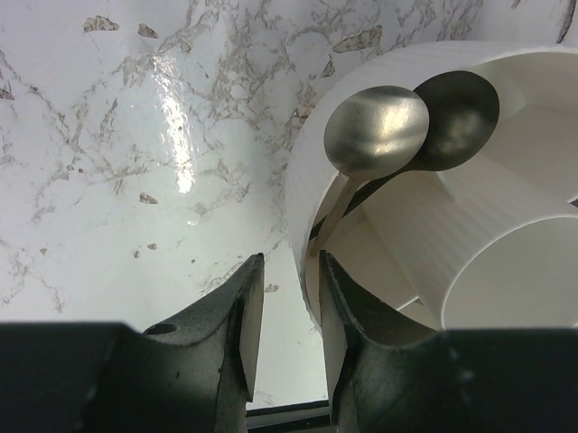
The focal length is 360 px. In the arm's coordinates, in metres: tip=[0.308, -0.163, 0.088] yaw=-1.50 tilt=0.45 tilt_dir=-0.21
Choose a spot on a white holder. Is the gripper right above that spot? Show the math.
White holder: pixel (302, 207)
Spot straight below the gripper: (274, 193)
Gap right in the image ≈ 0.005 m
Gap up in the image ≈ 0.028 m, ignoring height (the point only appears below the landing spot because of the viewpoint)
Image right, in the arm's axes = (cos(yaw), sin(yaw)) = (cos(-1.50), sin(-1.50)) = (0.071, -0.997)
Image up, in the arm's axes = (-sin(yaw), cos(yaw)) = (0.997, 0.071)
Move = gap right × image right + gap up × image up = 0.005 × (0.071, -0.997) + 0.028 × (0.997, 0.071) = (0.028, -0.003) m
New position = tip + move = (0.308, -0.163) + (0.028, -0.003) = (0.336, -0.166) m
Distance to move = √(0.028² + (-0.003)²) = 0.028 m
Lined up (within 0.02 m)? 0.028 ≥ 0.02, so no
